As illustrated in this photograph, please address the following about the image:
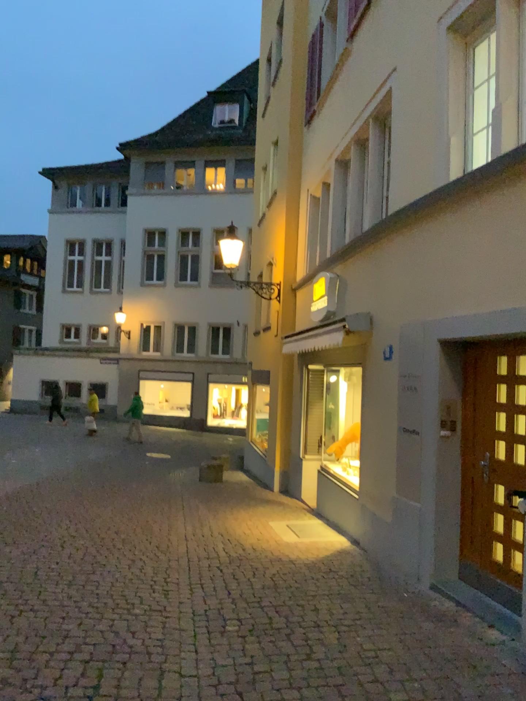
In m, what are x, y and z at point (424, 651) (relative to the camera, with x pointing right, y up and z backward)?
(0.96, -1.83, -3.44)

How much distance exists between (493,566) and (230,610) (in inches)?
80.1

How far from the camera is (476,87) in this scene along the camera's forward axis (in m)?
4.68

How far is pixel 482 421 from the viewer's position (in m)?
4.64

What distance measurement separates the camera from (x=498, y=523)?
14.5ft

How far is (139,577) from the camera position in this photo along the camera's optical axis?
4.60 m

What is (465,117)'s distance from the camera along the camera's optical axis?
4758mm

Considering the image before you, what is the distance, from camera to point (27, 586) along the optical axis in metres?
4.15

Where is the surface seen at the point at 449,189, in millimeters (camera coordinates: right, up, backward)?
(1505, 1237, -4676)

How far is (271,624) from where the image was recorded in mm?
3816

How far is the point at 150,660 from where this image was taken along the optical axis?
3.24m

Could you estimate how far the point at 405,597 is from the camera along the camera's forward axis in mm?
4410

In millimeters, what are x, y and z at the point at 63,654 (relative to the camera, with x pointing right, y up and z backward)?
(-1092, -1711, -3195)

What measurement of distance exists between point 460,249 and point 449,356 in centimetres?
94
